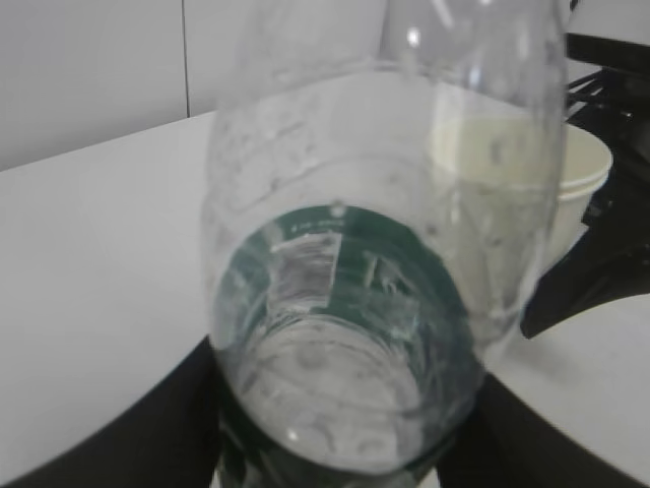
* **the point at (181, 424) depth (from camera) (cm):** 8.2
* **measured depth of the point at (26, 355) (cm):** 25.1
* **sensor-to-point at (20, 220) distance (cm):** 34.7
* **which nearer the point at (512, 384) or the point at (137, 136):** point at (512, 384)
